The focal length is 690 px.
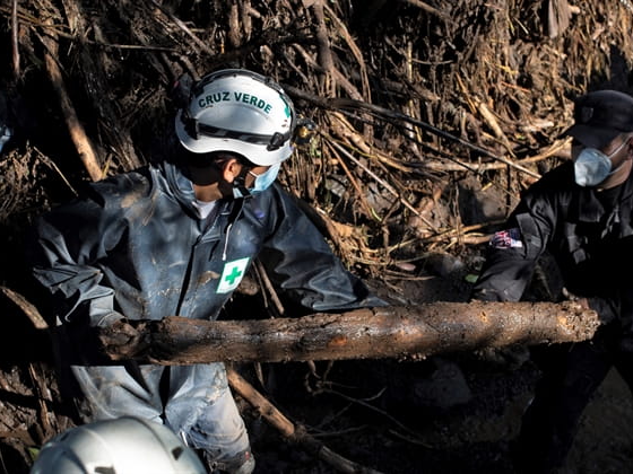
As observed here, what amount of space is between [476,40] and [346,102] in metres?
1.85

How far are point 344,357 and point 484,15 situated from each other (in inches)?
129

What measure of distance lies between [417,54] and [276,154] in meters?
2.93

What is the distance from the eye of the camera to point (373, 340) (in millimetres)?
2421

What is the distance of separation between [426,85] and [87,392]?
11.1 ft

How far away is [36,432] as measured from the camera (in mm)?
3867

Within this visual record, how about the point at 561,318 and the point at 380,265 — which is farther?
the point at 380,265

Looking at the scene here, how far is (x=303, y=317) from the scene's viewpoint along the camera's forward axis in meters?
2.40

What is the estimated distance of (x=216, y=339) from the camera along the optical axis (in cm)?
229

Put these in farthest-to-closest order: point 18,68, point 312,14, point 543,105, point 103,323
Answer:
point 543,105
point 312,14
point 18,68
point 103,323

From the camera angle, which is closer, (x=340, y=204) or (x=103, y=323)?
(x=103, y=323)

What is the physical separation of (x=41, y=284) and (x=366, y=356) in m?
1.13

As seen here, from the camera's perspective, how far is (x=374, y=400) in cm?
402

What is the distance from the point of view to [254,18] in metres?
3.95

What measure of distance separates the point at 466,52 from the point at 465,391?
2427 mm

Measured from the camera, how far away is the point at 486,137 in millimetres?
5182

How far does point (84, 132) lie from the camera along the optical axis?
3388mm

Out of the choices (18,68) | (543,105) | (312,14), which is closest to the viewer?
(18,68)

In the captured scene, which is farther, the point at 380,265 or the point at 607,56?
the point at 607,56

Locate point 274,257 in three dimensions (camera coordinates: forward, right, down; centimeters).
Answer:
(281, -17, 8)

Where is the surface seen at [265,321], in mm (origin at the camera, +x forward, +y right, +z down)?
(2378, -175, 288)

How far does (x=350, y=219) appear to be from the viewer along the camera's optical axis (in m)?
4.56

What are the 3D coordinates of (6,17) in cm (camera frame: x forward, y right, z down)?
(327, -143, -101)
